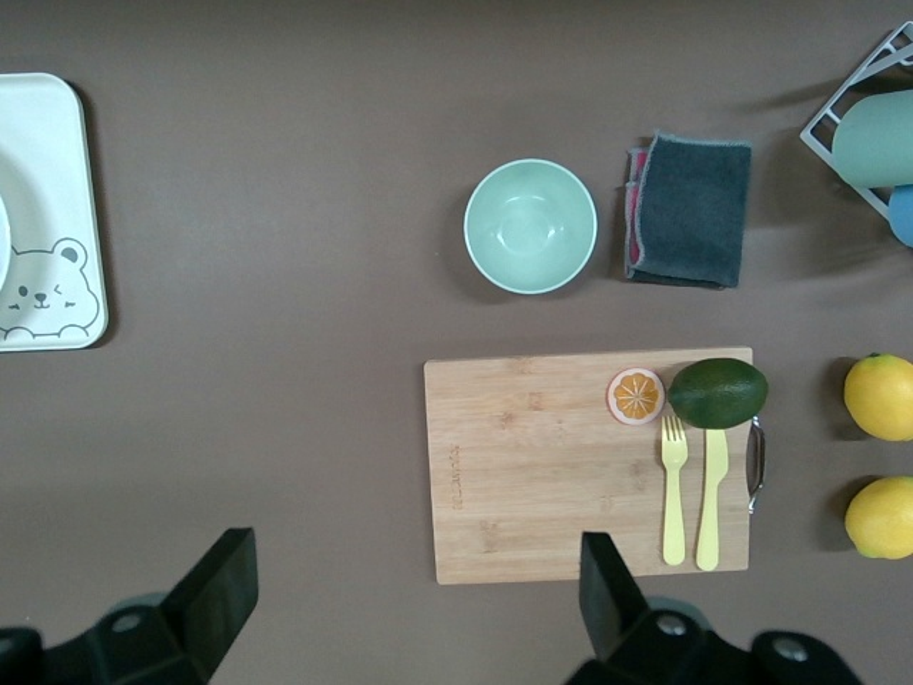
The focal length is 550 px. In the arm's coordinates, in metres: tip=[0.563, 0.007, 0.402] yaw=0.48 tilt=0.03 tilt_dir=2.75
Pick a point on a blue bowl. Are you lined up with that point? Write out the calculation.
Blue bowl: pixel (531, 213)
Where the gripper would land: (454, 369)
Error right in the picture ≈ 0.077 m
Error up in the picture ≈ 0.152 m
Picture right, in the arm's axes = (cos(yaw), sin(yaw)) = (cos(0.48), sin(0.48)) = (0.887, 0.462)
Picture up, in the arm's axes = (-sin(yaw), cos(yaw)) = (-0.462, 0.887)
Move = error right * picture right + error up * picture up = 0.077 * (0.887, 0.462) + 0.152 * (-0.462, 0.887) = (-0.002, 0.170) m
Goal = tip + move = (0.563, 0.007) + (-0.002, 0.170) = (0.561, 0.177) m
Distance to move = sqrt((-0.002)^2 + 0.170^2) = 0.170 m
Lined up (within 0.02 m)? 0.170 >= 0.02, so no
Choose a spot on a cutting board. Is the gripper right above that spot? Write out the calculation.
Cutting board: pixel (534, 464)
Where the gripper would land: (454, 369)
Error right in the picture ≈ 0.081 m
Error up in the picture ≈ -0.101 m
Picture right, in the arm's axes = (cos(yaw), sin(yaw)) = (cos(0.48), sin(0.48)) = (0.887, 0.462)
Picture up, in the arm's axes = (-sin(yaw), cos(yaw)) = (-0.462, 0.887)
Move = error right * picture right + error up * picture up = 0.081 * (0.887, 0.462) + (-0.101) * (-0.462, 0.887) = (0.119, -0.052) m
Goal = tip + move = (0.563, 0.007) + (0.119, -0.052) = (0.682, -0.045) m
Distance to move = sqrt(0.119^2 + (-0.052)^2) = 0.130 m
Lined up (within 0.02 m)? 0.130 >= 0.02, so no
